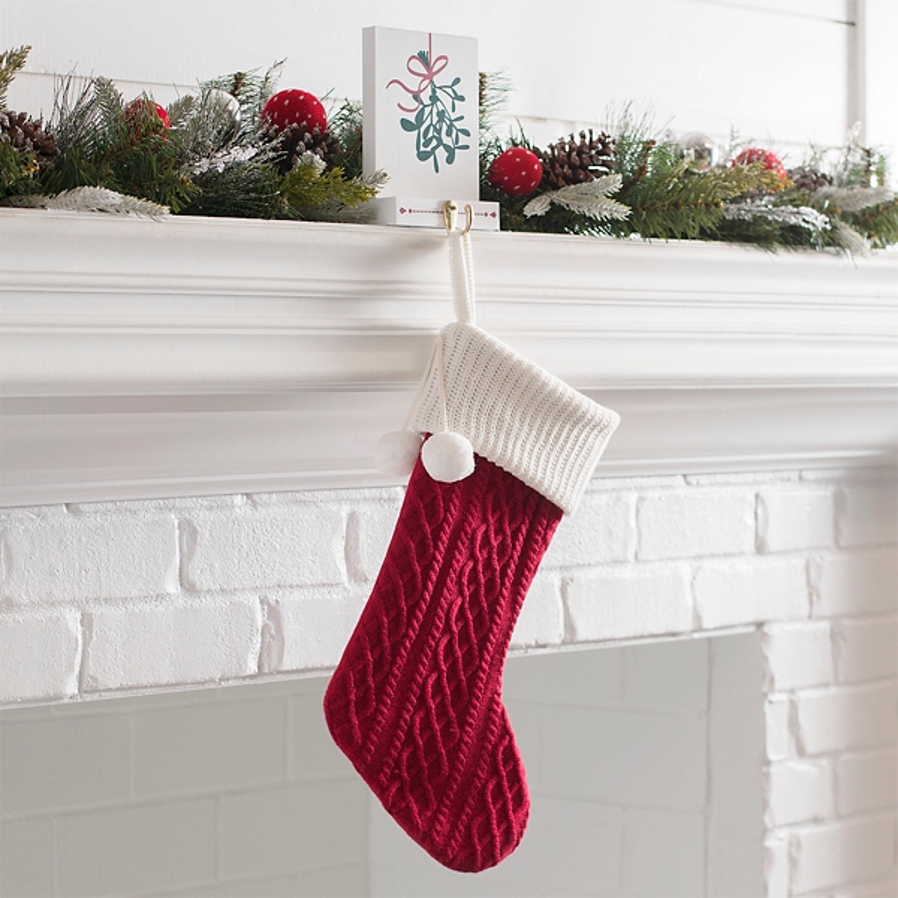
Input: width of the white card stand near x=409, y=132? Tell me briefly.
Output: The white card stand near x=409, y=132: about 0.3ft.
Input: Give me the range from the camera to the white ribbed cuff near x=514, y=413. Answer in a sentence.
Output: Its depth is about 5.2ft.
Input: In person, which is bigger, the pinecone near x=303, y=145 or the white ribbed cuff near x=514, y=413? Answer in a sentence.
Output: The bigger one is the white ribbed cuff.
